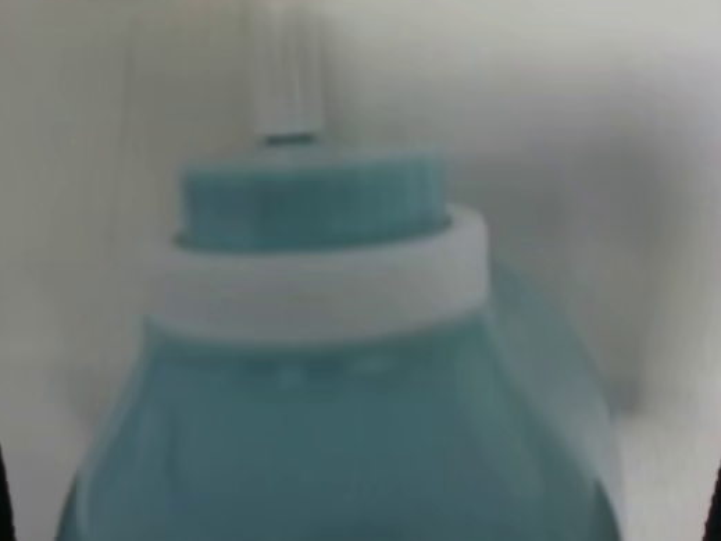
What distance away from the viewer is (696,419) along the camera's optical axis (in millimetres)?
145

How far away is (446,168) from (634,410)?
0.053 metres

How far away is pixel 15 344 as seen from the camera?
15.8 centimetres

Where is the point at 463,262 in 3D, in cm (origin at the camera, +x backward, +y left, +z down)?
(-14.2, -1.7, -0.1)

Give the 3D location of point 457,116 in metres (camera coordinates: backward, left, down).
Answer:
(-0.138, -0.016, -0.025)

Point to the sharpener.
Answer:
(336,419)

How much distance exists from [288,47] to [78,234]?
5.1cm

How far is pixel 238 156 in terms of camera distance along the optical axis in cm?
14.4

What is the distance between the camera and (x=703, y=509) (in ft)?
0.487

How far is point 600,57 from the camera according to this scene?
13.3 centimetres

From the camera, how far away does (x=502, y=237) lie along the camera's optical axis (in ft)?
0.466

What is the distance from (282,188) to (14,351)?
6.3cm

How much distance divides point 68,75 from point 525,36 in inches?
3.02

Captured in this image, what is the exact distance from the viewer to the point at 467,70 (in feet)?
0.446

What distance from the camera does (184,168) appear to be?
146 mm
